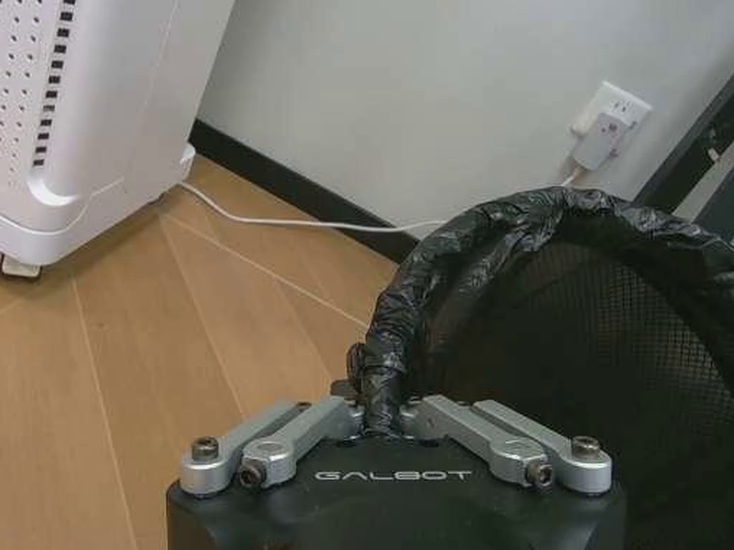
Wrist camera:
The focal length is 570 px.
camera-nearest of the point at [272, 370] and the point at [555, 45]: The point at [272, 370].
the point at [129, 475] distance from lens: 502 mm.
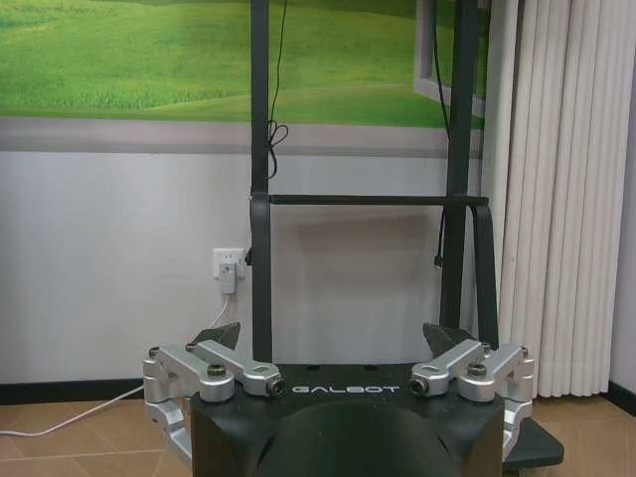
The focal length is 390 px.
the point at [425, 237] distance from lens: 1147 mm.
